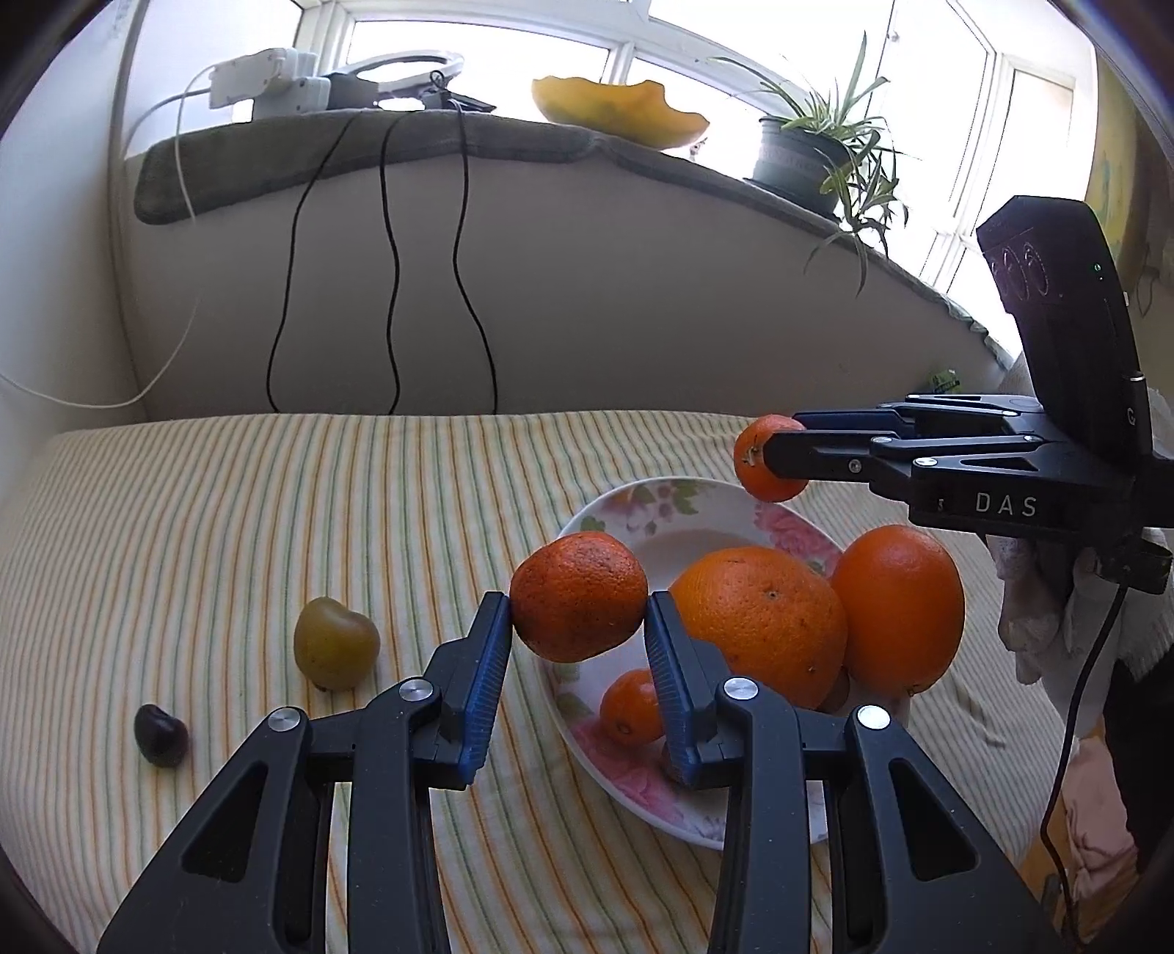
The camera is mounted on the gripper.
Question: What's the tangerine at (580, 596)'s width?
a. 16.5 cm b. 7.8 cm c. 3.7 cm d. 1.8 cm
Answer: c. 3.7 cm

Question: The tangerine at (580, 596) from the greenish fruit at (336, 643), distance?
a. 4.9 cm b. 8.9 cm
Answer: b. 8.9 cm

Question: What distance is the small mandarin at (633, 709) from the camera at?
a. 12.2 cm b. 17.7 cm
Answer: a. 12.2 cm

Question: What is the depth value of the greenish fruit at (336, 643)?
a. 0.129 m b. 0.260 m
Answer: a. 0.129 m

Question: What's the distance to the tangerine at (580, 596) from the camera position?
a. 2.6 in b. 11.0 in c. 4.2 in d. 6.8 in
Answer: c. 4.2 in

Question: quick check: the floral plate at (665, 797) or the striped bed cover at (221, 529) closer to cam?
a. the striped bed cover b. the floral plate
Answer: b. the floral plate

